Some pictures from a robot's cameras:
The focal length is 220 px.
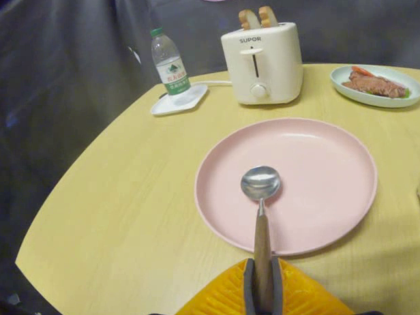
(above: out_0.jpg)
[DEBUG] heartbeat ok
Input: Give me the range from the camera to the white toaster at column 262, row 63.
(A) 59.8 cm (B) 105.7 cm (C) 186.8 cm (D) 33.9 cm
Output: D
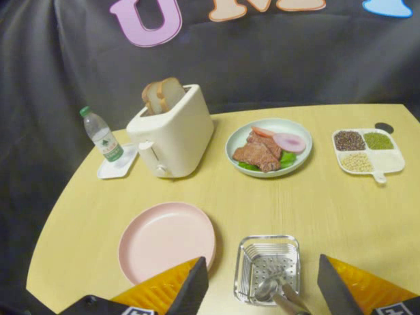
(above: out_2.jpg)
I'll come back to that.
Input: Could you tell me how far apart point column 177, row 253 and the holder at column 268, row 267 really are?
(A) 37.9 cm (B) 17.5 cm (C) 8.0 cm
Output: B
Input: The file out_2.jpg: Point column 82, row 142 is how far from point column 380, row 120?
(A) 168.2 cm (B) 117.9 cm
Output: B
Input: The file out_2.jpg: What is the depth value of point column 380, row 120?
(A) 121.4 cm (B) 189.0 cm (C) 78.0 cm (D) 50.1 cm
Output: D
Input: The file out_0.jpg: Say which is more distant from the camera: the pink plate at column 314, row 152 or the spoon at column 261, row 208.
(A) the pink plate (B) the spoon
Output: A
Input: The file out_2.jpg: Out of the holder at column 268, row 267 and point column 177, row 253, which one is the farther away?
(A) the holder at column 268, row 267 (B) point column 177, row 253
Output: B
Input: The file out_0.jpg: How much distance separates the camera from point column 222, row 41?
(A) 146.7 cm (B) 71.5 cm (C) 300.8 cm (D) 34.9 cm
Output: D
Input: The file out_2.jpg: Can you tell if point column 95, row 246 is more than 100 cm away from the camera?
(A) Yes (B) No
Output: B
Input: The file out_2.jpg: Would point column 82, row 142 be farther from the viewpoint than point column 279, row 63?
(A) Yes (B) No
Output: A
